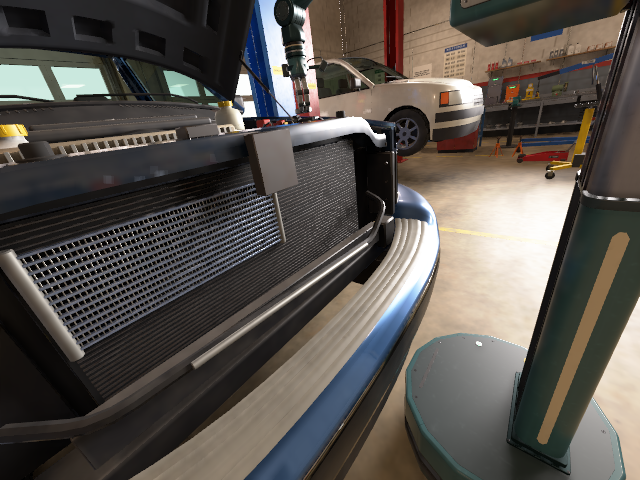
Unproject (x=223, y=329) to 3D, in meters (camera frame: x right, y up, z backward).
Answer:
(-0.184, -0.171, -0.492)

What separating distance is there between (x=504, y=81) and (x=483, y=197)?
6411 millimetres

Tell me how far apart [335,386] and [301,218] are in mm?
429

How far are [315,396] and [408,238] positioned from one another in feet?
2.021

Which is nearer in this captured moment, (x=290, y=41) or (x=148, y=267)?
(x=148, y=267)

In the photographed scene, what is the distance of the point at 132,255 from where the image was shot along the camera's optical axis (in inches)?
16.56

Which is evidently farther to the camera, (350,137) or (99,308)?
(350,137)

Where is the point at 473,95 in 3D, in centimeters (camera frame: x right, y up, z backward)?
(195.2, 183.7, -328.0)

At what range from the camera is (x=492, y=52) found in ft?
23.108

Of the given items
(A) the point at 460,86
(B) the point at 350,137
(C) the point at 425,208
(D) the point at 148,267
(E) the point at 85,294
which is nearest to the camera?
(E) the point at 85,294

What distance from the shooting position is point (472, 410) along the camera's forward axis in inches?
29.83

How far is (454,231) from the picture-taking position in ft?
7.768

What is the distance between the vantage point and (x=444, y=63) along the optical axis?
306.45 inches

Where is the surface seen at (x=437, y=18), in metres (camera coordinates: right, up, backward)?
(3.404, 6.416, -7.472)

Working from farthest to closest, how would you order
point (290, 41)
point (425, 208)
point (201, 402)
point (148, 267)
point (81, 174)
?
1. point (425, 208)
2. point (290, 41)
3. point (201, 402)
4. point (148, 267)
5. point (81, 174)

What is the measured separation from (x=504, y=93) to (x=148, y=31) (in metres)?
9.062

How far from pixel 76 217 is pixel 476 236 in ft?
8.267

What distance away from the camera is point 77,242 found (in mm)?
366

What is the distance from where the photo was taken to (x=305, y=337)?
1424 mm

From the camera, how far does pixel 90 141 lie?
41.6 centimetres

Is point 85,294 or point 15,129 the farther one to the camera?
point 15,129

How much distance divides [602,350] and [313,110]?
363.8cm

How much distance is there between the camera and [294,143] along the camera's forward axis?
595 millimetres
